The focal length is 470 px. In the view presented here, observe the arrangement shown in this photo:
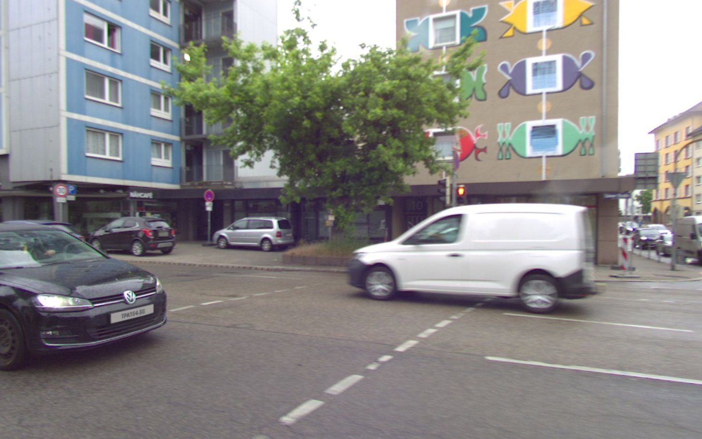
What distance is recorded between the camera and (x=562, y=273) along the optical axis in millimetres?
7386

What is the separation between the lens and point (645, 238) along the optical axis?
7054 millimetres

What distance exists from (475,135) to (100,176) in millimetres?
18750

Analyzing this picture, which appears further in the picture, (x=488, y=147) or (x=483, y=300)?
(x=488, y=147)

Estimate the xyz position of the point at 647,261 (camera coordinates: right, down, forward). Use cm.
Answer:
(436, 60, 694)

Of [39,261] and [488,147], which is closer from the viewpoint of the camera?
[39,261]

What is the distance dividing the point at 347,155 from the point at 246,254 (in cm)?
843

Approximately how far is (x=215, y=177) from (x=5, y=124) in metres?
10.7

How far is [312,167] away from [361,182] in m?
2.10

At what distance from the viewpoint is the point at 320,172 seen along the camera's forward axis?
57.0 ft

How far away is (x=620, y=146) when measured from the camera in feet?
67.2

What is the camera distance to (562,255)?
7406mm

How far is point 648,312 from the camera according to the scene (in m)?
7.72

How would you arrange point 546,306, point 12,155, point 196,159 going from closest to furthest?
point 546,306
point 12,155
point 196,159

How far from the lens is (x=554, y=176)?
21.4 meters

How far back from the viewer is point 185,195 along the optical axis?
86.6 ft

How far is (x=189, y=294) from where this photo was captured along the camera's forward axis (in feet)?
30.7

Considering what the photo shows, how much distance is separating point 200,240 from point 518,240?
26.2 metres

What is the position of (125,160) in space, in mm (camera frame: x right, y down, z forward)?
(-12053, -3073, 25248)

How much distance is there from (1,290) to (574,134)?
21.6 metres

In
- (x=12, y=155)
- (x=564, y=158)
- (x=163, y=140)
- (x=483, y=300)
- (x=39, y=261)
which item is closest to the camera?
(x=39, y=261)

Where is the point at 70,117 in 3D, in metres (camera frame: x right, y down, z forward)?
(-13.28, -4.66, 22.33)

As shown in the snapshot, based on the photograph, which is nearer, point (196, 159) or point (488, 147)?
point (488, 147)
